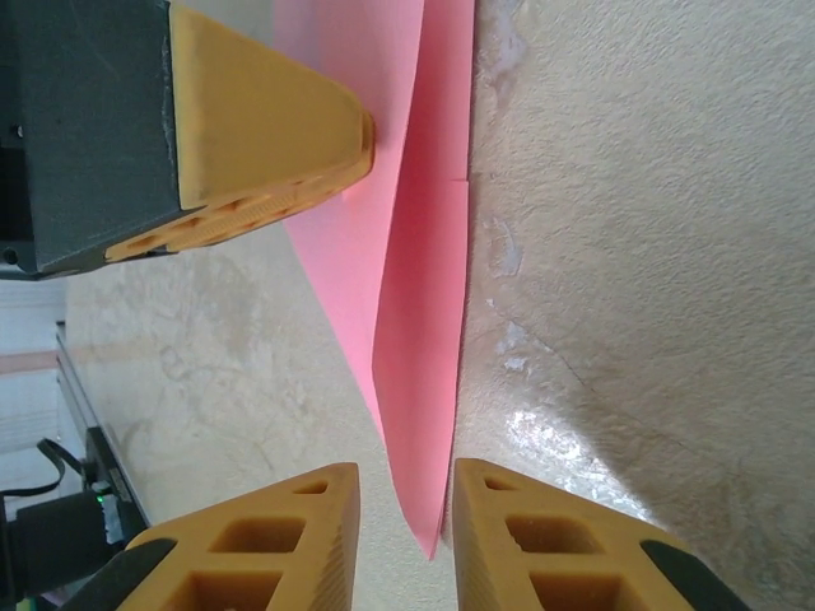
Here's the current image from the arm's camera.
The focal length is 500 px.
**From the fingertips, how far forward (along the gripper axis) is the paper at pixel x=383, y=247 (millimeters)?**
Measured along the approach axis, the fingertips are short of the paper at pixel x=383, y=247 by 66 mm.

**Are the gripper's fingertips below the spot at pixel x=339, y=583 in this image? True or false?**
False.

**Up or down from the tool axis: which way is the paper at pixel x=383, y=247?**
In the tool frame, the vertical direction toward the paper at pixel x=383, y=247 is up.

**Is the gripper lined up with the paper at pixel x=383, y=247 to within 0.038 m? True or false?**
true

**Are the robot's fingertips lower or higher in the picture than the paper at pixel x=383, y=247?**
The robot's fingertips are lower in the picture.

